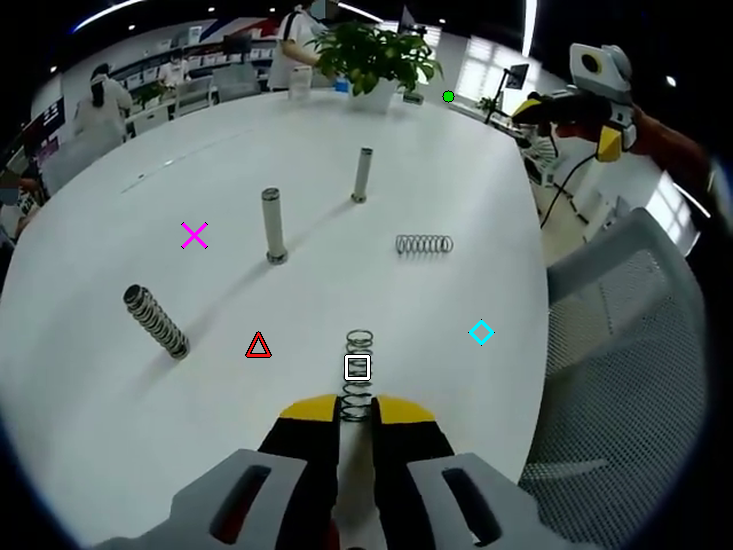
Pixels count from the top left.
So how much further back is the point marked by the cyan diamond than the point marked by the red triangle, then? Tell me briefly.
2.9 centimetres behind.
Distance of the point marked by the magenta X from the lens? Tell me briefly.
Looks like 18.1 centimetres.
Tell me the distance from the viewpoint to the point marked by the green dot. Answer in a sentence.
I'd say 375.2 centimetres.
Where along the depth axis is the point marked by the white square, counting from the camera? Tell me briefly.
Maybe 13.4 centimetres.
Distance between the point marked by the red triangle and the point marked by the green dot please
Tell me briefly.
About 580.3 centimetres apart.
